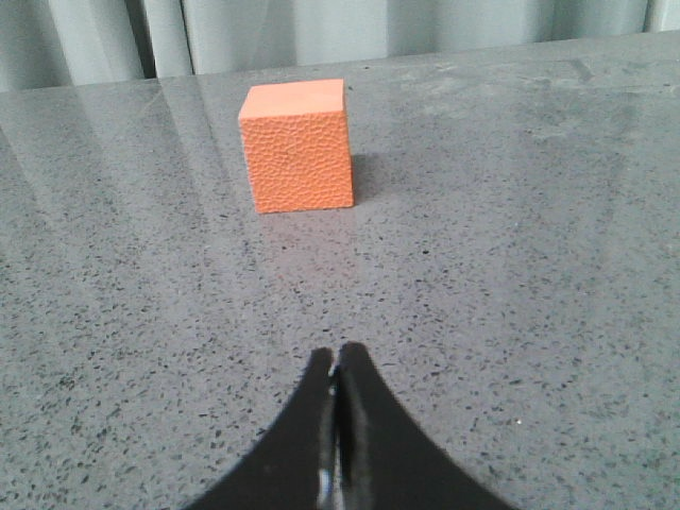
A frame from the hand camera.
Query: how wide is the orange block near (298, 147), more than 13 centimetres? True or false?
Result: false
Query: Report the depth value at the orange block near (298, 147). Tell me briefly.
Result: The estimated depth of the orange block near (298, 147) from the camera is 11.5 inches.
